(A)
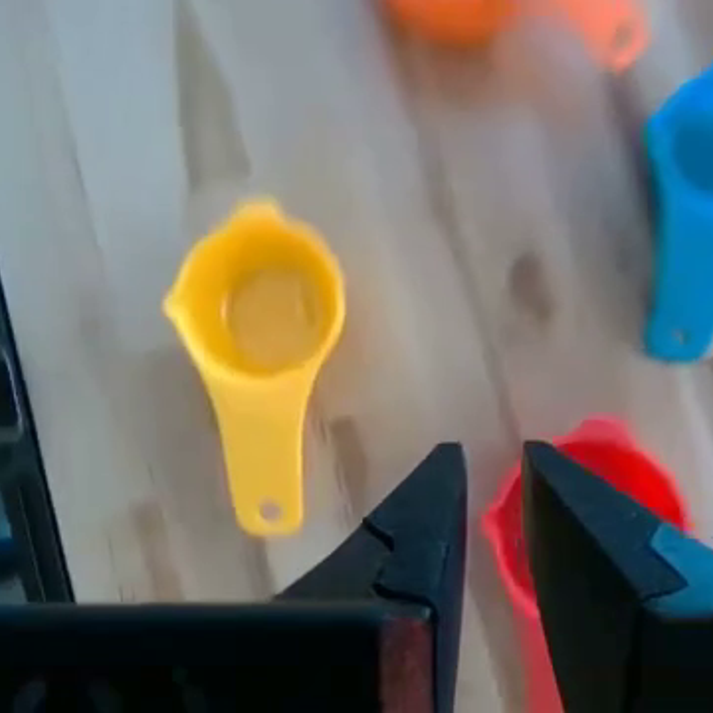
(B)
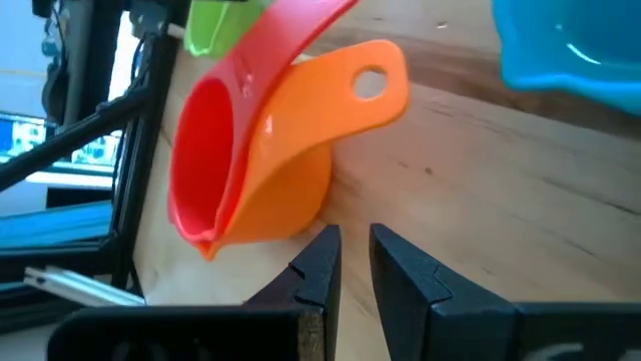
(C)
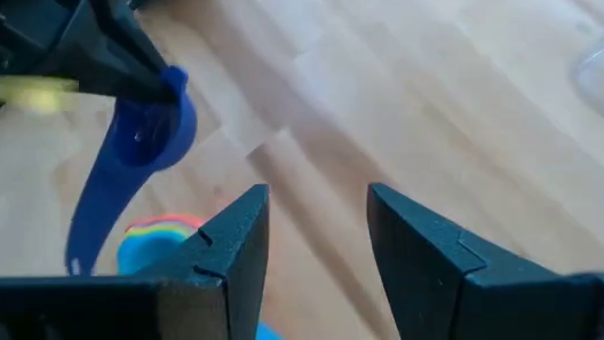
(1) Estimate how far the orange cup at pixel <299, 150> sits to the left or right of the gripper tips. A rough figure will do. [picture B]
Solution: Left 19 mm.
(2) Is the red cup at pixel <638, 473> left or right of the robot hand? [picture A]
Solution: Right.
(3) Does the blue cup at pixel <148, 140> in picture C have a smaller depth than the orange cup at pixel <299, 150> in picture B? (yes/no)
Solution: No.
